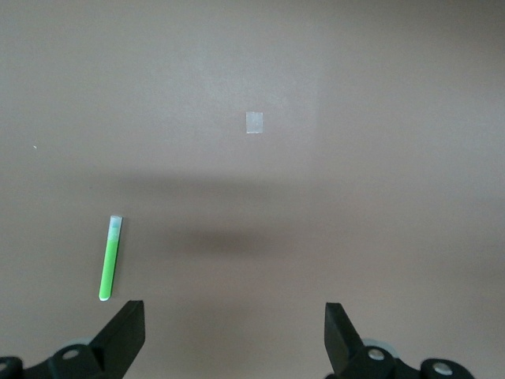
Would a 600 mm advance of the TCP along its approach vector fall short of the green pen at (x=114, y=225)? True or false? false
How far across, left or right, is the green pen from the jaws? left by 199 mm
